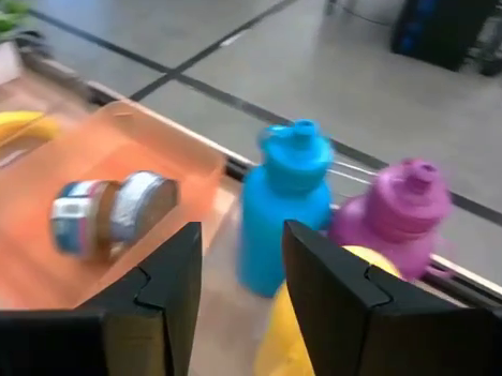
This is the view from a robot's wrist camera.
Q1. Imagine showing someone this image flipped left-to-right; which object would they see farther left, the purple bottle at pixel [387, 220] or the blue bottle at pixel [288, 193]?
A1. The purple bottle

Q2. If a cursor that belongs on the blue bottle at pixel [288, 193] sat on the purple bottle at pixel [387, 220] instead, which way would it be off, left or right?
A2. Right

